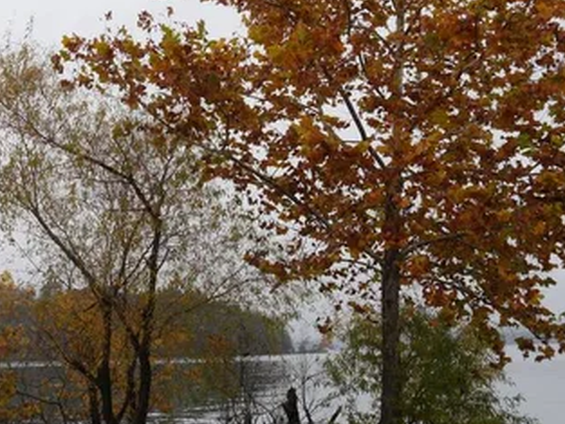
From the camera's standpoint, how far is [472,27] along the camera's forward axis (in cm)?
1462

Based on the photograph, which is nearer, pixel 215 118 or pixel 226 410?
pixel 215 118

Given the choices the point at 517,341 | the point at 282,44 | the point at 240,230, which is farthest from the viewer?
the point at 240,230

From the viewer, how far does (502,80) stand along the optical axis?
16.9m

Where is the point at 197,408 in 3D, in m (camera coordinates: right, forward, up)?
(-3.23, 34.43, -7.47)

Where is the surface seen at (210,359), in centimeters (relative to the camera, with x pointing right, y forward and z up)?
(-186, 2338, -381)

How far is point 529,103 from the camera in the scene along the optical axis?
52.7 ft

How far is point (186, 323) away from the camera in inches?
886

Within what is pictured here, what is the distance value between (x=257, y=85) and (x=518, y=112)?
15.6 feet

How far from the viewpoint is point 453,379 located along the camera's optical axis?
67.3 ft

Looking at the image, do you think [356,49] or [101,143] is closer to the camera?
[356,49]

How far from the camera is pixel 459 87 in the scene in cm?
1698

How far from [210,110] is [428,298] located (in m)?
5.56

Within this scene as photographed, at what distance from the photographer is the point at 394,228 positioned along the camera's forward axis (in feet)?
53.0

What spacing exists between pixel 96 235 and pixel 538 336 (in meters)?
9.83

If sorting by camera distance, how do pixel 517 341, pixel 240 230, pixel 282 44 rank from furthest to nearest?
pixel 240 230
pixel 517 341
pixel 282 44

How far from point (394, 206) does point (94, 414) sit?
11415mm

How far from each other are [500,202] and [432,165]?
1344mm

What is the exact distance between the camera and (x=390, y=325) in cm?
1951

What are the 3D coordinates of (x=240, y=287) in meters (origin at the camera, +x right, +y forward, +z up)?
(-1.01, 21.98, -1.83)

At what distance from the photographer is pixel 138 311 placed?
21.4 m

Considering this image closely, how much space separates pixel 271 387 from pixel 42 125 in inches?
902

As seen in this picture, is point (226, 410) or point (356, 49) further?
point (226, 410)
